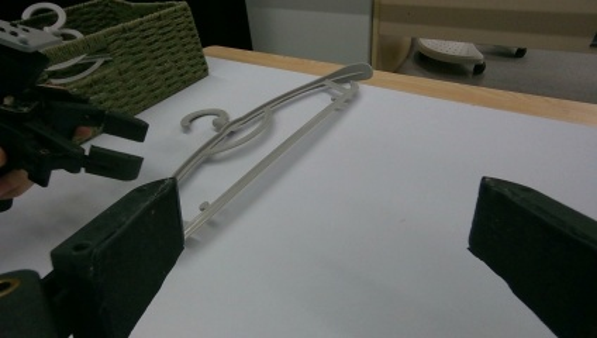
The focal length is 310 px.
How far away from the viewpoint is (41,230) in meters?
0.303

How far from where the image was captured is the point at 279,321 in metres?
0.211

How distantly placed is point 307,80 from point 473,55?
5.051 feet

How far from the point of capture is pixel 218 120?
0.407m

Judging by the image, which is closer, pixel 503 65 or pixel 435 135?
pixel 435 135

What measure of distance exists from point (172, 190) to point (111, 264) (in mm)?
27

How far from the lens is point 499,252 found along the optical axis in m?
0.081

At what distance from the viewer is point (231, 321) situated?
0.214 metres

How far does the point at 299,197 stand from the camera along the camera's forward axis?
0.975 ft

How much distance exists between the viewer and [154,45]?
46.0 centimetres

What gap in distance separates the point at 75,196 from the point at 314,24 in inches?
57.44

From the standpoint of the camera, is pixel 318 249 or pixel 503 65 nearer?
pixel 318 249

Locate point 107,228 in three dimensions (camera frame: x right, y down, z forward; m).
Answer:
(-0.041, 0.013, 0.065)

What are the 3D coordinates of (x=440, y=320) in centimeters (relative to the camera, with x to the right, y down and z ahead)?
(9.3, 10.0, 19.9)

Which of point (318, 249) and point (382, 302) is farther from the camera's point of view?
point (318, 249)

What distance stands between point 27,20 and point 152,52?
0.858 ft

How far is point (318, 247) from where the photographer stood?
0.253 m
